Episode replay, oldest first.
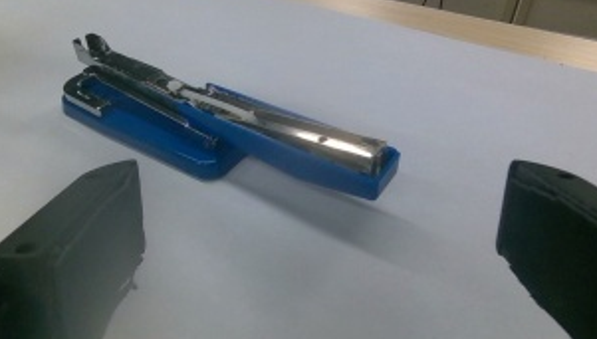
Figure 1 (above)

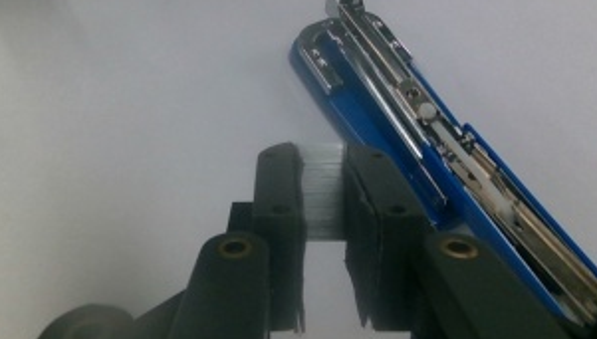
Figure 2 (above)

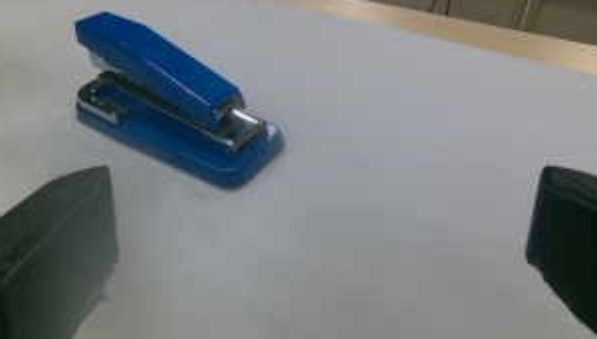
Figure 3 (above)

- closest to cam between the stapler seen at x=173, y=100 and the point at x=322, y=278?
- The point at x=322, y=278
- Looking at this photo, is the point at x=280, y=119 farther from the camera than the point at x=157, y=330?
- Yes
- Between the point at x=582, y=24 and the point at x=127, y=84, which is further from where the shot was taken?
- The point at x=582, y=24
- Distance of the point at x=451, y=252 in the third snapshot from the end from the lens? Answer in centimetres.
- 18.7 cm
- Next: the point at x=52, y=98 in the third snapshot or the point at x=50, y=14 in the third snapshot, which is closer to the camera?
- The point at x=52, y=98 in the third snapshot
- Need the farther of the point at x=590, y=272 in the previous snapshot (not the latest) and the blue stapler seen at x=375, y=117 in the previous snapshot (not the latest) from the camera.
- The blue stapler seen at x=375, y=117 in the previous snapshot (not the latest)
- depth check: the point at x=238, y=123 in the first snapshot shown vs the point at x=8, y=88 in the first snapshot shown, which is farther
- The point at x=8, y=88 in the first snapshot shown
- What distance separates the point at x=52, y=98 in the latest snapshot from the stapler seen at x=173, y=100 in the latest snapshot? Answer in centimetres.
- 12.0 cm
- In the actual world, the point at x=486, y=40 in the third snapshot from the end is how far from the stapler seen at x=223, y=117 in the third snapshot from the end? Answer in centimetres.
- 27.9 cm
